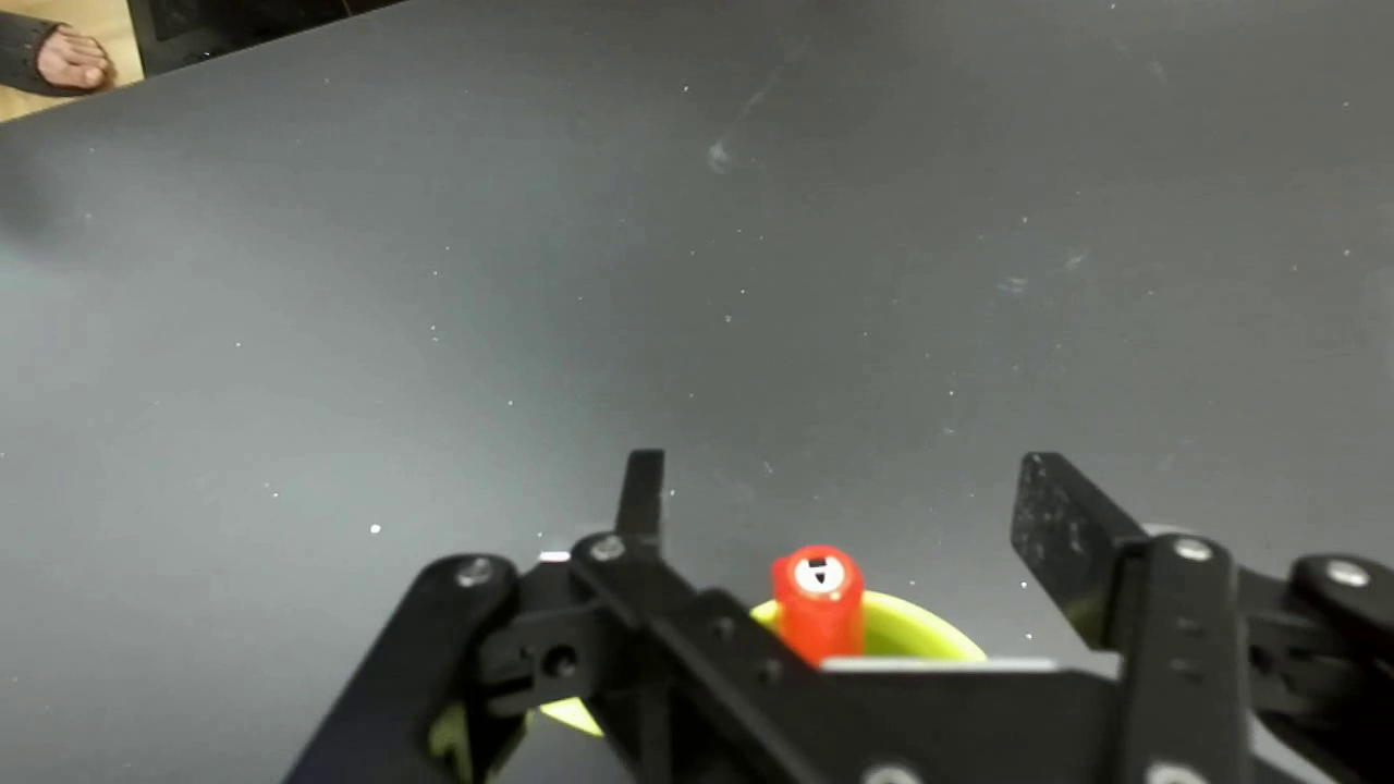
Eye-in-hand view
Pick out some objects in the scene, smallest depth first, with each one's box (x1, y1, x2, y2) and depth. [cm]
1. red marker: [772, 546, 865, 666]; 15.5 cm
2. yellow-green bowl: [540, 591, 987, 736]; 17.8 cm

